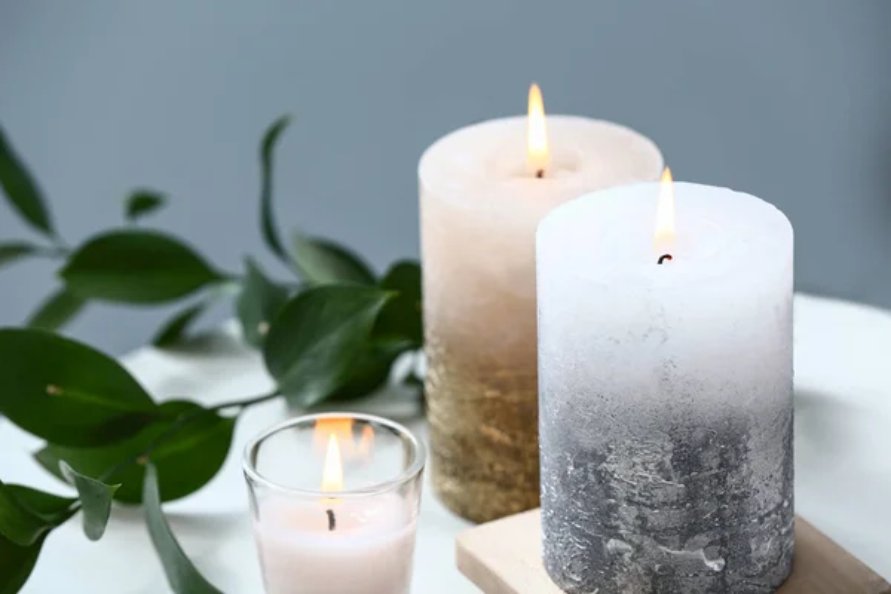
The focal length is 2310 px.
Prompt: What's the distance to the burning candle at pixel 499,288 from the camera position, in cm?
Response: That's 65.4 cm.

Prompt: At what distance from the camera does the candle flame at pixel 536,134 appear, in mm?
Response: The depth is 662 mm.

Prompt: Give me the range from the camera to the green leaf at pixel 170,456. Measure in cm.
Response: Approximately 69.9 cm.

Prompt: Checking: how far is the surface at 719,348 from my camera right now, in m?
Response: Depth: 0.568 m.

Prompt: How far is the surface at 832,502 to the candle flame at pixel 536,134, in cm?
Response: I'd say 14.1 cm.

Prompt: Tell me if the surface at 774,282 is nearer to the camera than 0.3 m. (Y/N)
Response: N.

